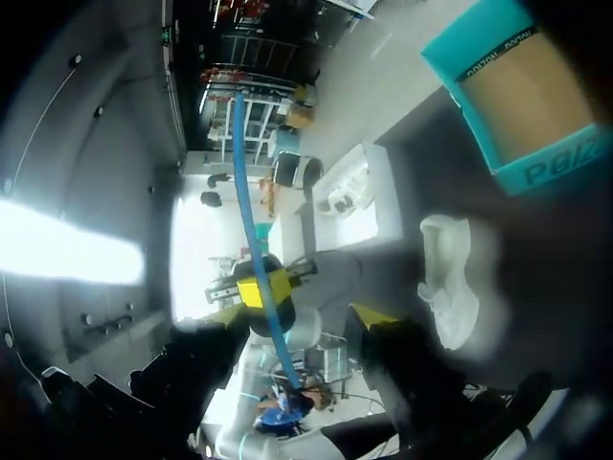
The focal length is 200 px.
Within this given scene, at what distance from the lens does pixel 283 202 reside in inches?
170.42

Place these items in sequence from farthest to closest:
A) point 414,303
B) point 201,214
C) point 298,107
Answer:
1. point 201,214
2. point 298,107
3. point 414,303

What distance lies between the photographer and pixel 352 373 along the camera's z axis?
1771 mm

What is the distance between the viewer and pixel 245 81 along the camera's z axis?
2.547m

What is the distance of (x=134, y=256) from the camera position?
10.312 ft

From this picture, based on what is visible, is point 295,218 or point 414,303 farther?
point 295,218

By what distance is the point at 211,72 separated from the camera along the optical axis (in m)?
2.227

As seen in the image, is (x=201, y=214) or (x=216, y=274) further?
(x=201, y=214)

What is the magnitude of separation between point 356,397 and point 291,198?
335.8 cm

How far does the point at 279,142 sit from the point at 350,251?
324.2 cm

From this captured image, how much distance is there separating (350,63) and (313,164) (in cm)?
165.2

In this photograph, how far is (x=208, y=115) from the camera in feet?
12.587

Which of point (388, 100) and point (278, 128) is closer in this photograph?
point (388, 100)

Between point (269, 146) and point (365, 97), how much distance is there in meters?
2.495

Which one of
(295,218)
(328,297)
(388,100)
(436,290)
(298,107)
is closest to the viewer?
(436,290)

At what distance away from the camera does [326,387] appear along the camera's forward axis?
7.254 feet

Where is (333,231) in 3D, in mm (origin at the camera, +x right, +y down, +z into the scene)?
(145, 1, 865)

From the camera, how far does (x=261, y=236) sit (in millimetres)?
1880

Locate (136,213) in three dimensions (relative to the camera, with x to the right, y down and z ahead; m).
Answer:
(-3.441, -0.378, 3.220)

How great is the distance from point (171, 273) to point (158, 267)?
0.374 metres

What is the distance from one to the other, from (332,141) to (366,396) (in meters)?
2.973

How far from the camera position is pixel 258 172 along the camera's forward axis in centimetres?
492.1

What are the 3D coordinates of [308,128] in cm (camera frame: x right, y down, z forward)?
(14.6, -172.0, 309.9)
